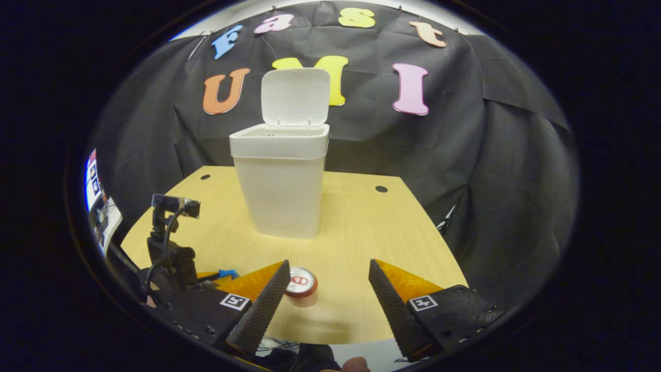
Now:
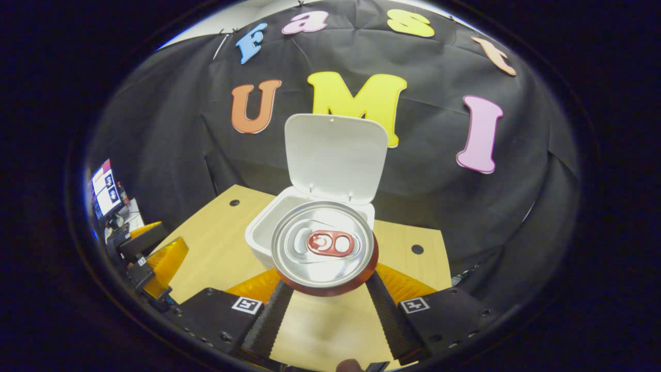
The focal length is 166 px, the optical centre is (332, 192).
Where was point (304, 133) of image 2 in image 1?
[275, 83]
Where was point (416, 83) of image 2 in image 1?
[356, 59]
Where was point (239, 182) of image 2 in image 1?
[207, 162]
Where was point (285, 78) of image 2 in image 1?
[253, 66]
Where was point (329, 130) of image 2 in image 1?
[293, 78]
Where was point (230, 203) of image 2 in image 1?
[201, 178]
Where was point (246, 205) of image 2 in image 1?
[215, 177]
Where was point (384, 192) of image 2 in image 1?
[337, 140]
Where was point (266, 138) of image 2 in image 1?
[234, 115]
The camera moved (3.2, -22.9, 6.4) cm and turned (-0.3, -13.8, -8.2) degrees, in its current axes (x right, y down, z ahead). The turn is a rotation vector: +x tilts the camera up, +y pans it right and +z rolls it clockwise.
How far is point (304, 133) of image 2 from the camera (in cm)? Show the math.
Same point in image 1: (275, 83)
Lens distortion: too large to triangulate
Depth by eye ≈ 28.0 cm
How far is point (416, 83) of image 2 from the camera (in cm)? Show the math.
Same point in image 1: (356, 59)
Lens distortion: too large to triangulate
Depth by eye ≈ 37.2 cm
